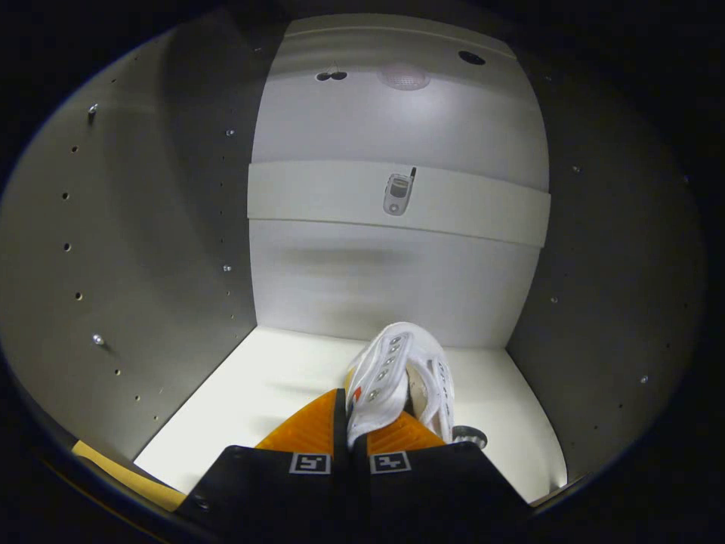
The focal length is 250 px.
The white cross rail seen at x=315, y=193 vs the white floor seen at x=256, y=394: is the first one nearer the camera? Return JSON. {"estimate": false}
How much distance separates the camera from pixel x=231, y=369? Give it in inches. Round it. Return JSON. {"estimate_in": 8}
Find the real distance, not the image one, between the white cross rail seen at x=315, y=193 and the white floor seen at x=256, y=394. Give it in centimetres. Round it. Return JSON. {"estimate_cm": 23}
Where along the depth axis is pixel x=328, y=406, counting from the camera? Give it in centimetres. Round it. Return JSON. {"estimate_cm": 11}
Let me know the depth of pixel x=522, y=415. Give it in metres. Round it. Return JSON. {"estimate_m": 0.15}
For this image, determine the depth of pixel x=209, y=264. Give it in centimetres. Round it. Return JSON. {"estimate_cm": 20}
